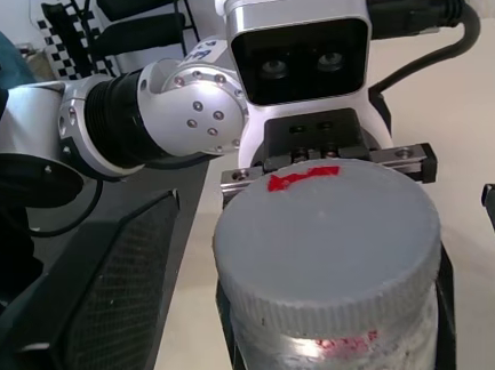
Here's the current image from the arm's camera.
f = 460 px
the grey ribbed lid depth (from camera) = 81 mm.
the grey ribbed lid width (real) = 43 mm.
